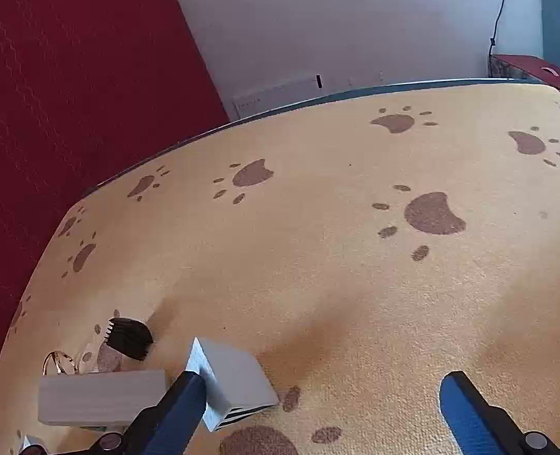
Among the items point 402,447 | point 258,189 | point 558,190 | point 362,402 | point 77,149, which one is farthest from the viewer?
point 77,149

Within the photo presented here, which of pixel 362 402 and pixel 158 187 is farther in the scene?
pixel 158 187

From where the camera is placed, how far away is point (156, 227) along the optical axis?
29.5 cm

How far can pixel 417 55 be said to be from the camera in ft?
3.859

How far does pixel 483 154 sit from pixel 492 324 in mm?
158

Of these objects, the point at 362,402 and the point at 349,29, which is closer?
the point at 362,402

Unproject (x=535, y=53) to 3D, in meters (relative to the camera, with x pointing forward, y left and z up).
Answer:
(0.983, -1.116, 0.909)

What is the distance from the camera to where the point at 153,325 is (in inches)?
8.12

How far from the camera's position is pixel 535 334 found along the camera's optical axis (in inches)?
4.54

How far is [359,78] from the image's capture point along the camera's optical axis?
51.48 inches

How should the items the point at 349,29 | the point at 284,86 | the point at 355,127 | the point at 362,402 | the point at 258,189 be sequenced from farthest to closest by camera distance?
1. the point at 284,86
2. the point at 349,29
3. the point at 355,127
4. the point at 258,189
5. the point at 362,402

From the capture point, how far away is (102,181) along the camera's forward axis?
1.986 feet

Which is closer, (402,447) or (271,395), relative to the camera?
(402,447)

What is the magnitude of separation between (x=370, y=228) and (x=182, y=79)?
1.111m

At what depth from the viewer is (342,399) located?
131 millimetres

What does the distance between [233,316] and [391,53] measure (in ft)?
4.589

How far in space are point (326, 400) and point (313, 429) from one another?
0.015 meters

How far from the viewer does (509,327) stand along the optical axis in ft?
0.406

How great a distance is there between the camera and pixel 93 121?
0.605 meters

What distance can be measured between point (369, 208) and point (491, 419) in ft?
0.544

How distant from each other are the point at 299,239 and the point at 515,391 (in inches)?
6.27

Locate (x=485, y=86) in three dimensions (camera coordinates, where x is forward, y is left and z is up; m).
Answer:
(0.321, -0.248, 0.196)

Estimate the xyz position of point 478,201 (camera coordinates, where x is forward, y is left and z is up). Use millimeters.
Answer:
(188, -133, 23)
